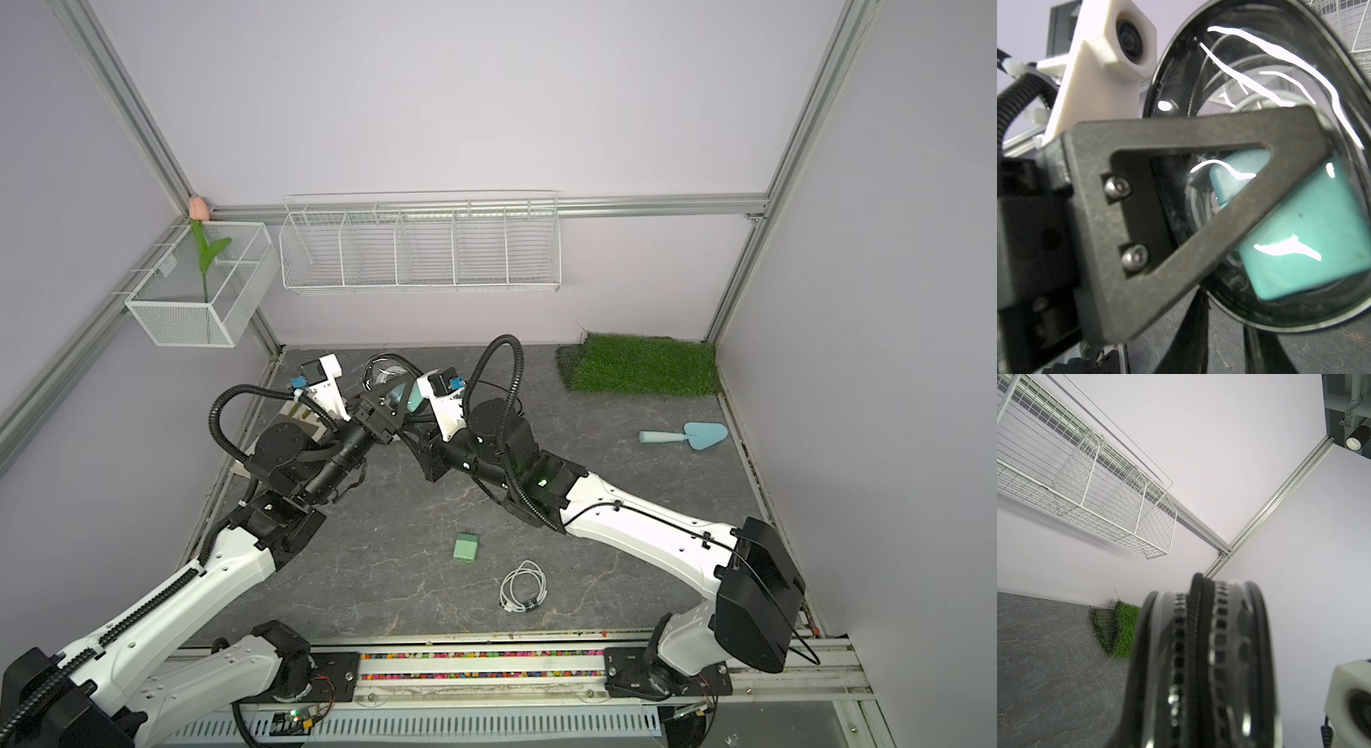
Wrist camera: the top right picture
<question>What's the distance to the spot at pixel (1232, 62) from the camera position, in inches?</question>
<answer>Roughly 3.2 inches from the viewpoint.</answer>
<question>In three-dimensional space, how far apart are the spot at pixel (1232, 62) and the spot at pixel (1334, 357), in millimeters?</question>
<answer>It comes to 395 millimeters.</answer>
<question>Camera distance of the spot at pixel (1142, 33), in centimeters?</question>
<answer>10.5 centimeters, roughly.</answer>
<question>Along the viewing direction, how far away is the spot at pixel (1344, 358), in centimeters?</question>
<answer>Around 26.8 centimeters.</answer>
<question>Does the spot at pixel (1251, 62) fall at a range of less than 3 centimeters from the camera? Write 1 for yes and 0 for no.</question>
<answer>0</answer>
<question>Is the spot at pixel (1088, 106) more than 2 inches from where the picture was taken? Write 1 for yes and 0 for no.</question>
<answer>1</answer>
